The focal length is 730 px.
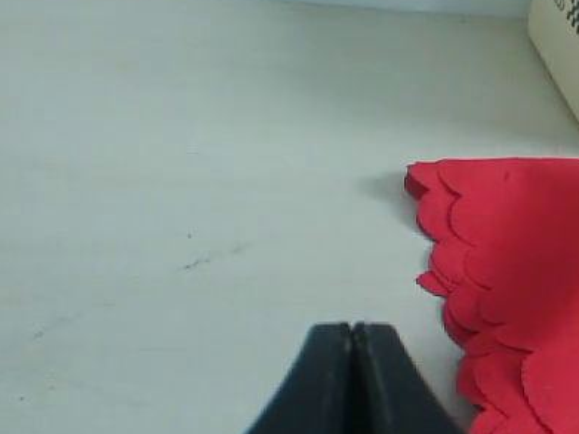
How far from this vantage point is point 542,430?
30.1cm

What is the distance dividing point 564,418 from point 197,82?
0.339m

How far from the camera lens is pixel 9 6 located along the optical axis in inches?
23.62

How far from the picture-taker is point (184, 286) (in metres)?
0.366

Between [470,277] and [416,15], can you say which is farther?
[416,15]

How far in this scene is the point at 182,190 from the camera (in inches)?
16.76

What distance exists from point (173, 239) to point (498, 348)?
6.88 inches

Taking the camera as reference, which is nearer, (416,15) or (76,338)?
(76,338)

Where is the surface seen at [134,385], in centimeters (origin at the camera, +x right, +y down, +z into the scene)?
(-6.5, 7.1, 31.9)

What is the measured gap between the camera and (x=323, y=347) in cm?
10.6

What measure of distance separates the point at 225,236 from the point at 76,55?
229mm

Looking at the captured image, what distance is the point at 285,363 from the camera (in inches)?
13.06

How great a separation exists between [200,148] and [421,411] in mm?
384

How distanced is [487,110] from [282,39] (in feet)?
0.587

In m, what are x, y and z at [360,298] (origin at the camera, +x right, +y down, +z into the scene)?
(0.036, 0.041, 0.365)

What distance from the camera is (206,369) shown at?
0.327 meters

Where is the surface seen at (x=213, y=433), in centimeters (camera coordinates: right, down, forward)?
(-3.0, 8.7, 30.3)

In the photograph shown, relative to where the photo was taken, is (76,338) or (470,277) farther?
(470,277)

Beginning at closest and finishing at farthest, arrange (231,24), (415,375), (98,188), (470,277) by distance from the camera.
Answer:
(415,375) → (470,277) → (98,188) → (231,24)

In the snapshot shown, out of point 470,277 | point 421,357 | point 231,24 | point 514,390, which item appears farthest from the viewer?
point 231,24

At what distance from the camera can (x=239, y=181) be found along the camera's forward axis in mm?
437

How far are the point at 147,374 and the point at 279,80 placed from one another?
27.6cm

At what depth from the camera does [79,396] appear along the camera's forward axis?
0.314 m
